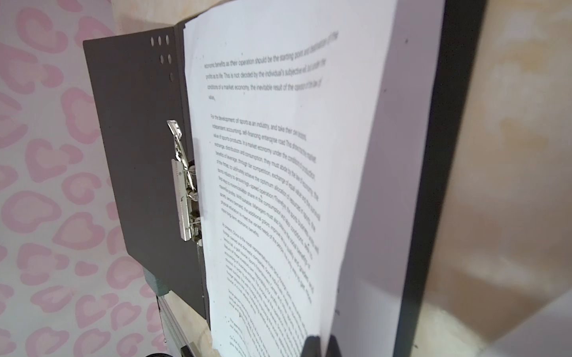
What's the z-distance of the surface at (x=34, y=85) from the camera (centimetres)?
50.5 cm
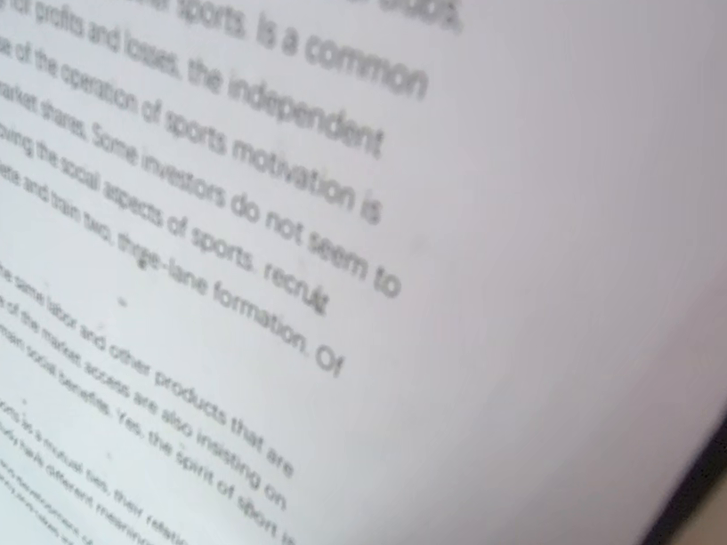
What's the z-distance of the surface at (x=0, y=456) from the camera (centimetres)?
12.8 cm
